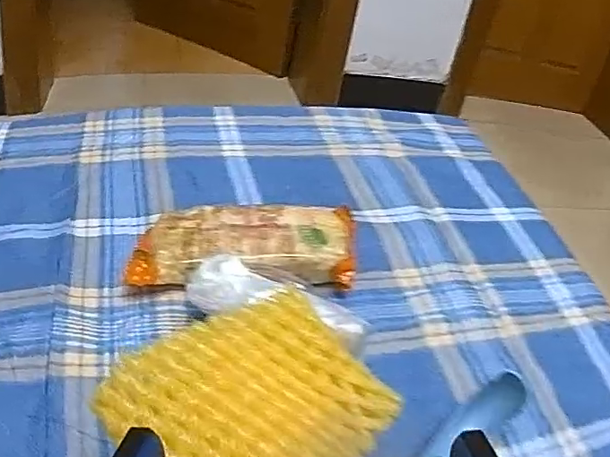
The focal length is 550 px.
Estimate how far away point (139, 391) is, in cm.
12.7
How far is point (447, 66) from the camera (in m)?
1.608
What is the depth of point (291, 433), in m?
0.137
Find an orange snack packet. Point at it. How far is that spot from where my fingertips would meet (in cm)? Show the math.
Where the fingertips would meet: at (312, 439), depth ≈ 13.1 cm
Orange snack packet: at (308, 243), depth ≈ 24.1 cm
Forward = object depth − fingertip depth = 24.1 − 13.1 = 11.0 cm
Right of the fingertips ≈ -0.2 cm
Down from the fingertips ≈ -5.8 cm
Total distance = √(forward² + right² + down²) = √(11.0² + (-0.2)² + (-5.8)²) = 12.4 cm
